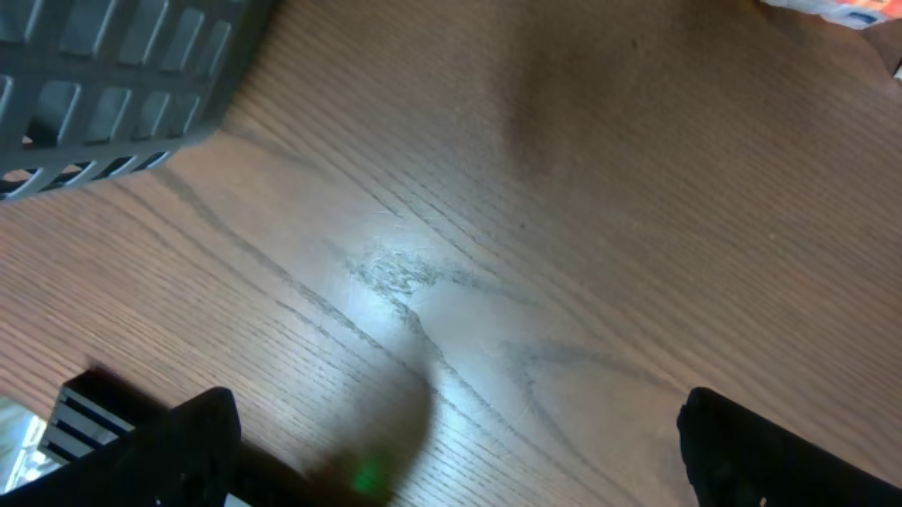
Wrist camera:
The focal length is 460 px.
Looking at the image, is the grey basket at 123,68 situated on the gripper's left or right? left
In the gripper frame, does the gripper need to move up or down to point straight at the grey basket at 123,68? up
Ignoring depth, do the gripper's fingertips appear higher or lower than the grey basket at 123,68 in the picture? lower
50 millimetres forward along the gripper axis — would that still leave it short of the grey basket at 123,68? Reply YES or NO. YES
